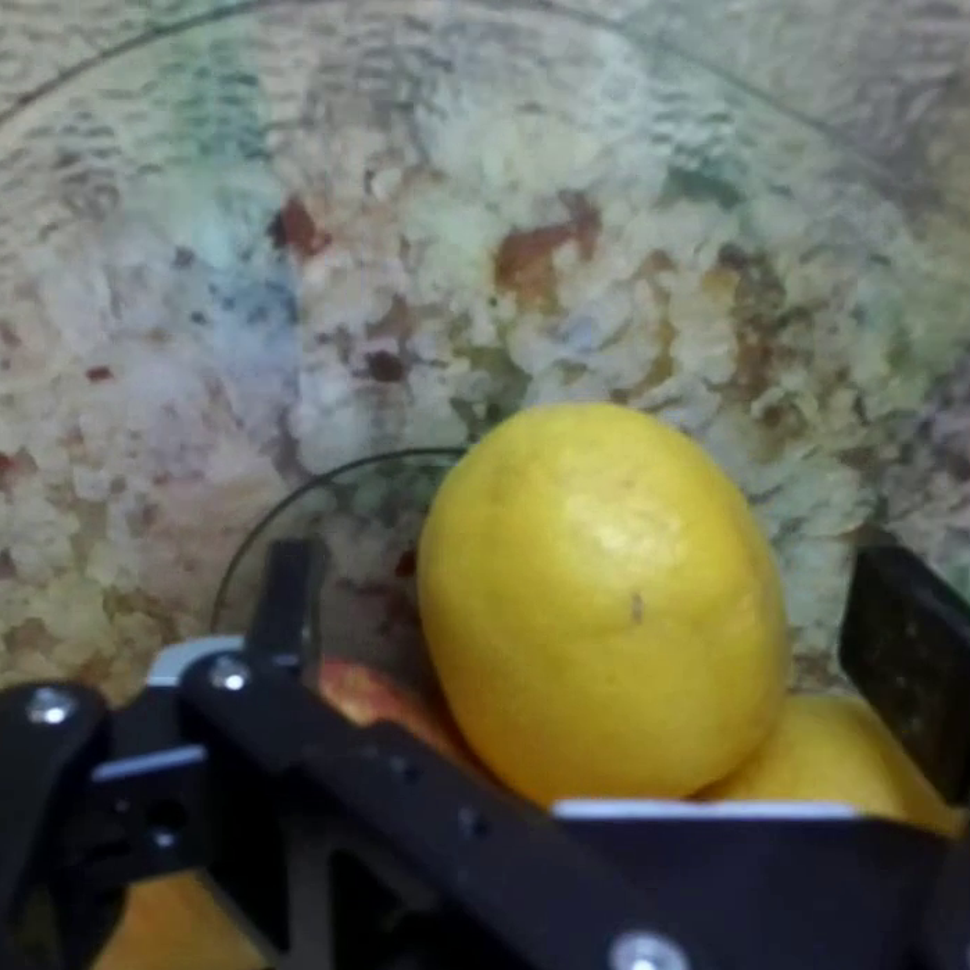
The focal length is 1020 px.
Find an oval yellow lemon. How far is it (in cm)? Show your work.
Position in the image: (600, 598)
Edge pixels: (418, 613), (781, 591)
Size in pixels = sqrt((781 - 418)^2 + (613 - 591)^2) = 364 px
Physical size ≈ 5.8 cm
Depth = focal length * physical size / size in pixels = 1020 * 5.8 / 364 = 16.3 cm
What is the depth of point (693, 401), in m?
0.184
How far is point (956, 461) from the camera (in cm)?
18.9
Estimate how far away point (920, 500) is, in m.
0.191
